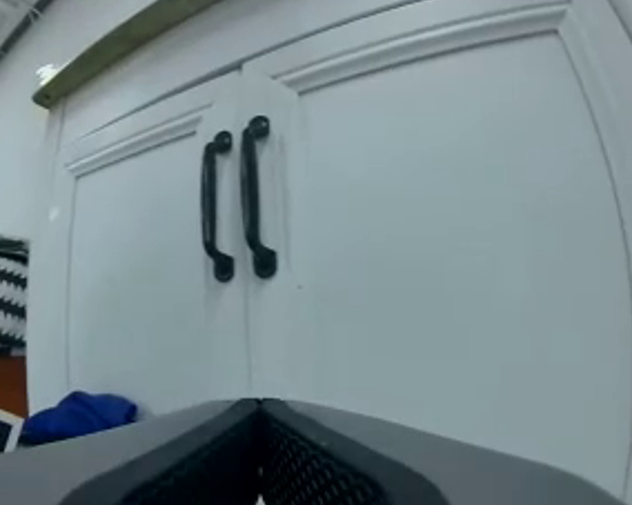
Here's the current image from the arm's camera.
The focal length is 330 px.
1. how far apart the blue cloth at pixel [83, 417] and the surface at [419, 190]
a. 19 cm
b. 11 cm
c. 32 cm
c
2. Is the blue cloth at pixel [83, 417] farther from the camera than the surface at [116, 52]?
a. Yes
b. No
b
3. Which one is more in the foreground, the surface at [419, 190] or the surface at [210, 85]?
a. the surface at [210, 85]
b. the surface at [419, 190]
b
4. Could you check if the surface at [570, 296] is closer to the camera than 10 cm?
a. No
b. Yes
a
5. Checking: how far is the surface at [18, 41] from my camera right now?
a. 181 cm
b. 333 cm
a
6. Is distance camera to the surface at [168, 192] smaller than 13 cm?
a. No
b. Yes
a
